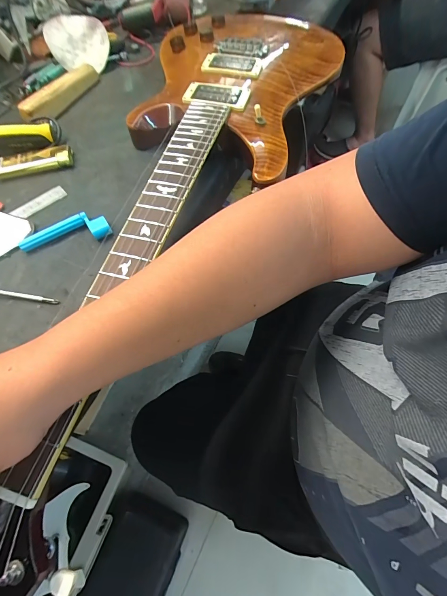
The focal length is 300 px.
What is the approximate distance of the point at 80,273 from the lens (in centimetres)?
36.3

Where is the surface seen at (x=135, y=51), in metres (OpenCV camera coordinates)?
(-0.182, -0.508, 0.613)

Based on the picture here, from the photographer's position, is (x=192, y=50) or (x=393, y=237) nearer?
(x=393, y=237)

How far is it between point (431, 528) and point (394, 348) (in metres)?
0.115

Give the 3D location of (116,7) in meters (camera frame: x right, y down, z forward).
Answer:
(-0.241, -0.656, 0.672)

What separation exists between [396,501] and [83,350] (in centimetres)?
24.6

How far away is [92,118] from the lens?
52.4 cm

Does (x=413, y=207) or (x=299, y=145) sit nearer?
(x=413, y=207)

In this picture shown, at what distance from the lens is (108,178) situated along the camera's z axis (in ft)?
1.439

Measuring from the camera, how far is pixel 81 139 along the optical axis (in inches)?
19.00

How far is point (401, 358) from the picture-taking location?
23.1 cm

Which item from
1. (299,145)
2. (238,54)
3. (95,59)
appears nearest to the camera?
(238,54)

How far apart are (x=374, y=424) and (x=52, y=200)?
1.569 ft

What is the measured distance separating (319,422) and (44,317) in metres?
0.319

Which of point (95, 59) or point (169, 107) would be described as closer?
point (169, 107)

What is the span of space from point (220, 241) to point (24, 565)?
0.891 feet

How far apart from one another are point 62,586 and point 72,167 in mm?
484

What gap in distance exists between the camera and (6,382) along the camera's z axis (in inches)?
7.36

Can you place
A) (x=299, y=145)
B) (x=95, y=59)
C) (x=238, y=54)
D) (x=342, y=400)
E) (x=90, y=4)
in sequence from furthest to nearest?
1. (x=299, y=145)
2. (x=90, y=4)
3. (x=95, y=59)
4. (x=238, y=54)
5. (x=342, y=400)

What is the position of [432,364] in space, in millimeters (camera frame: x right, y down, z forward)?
(149, 48, 212)

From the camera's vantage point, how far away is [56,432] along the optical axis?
23.2cm

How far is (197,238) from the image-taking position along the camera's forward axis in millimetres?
243

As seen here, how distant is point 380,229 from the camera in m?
0.227
